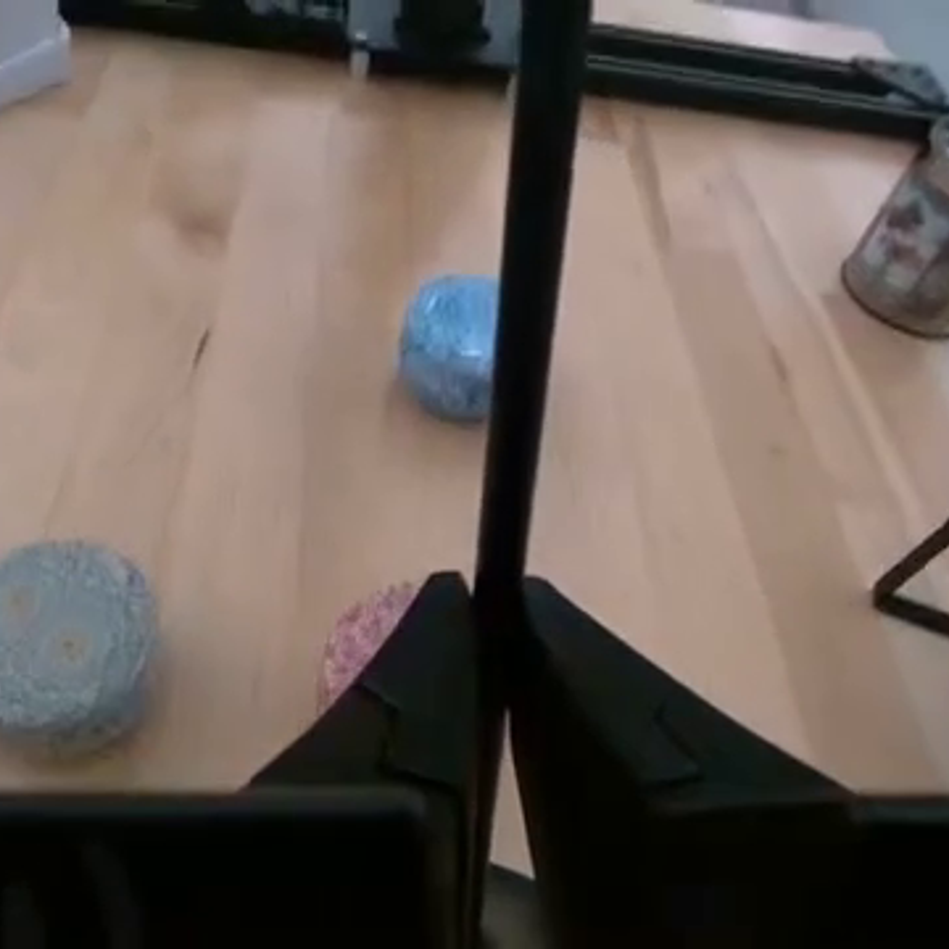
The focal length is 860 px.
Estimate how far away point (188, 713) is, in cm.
28.2
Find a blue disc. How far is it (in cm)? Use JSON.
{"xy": [446, 365], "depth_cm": 35.6}
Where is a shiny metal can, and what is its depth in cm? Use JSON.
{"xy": [931, 251], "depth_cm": 44.4}
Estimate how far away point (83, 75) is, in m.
0.511
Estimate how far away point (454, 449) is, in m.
0.371
